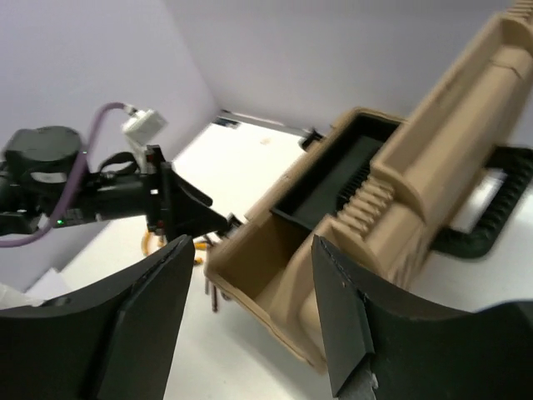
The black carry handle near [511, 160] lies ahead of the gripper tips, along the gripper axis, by 0.161 meters.
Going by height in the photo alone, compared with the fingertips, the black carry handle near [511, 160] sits higher.
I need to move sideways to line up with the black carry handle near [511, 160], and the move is 0.253 meters right.
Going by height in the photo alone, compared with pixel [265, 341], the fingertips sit higher.
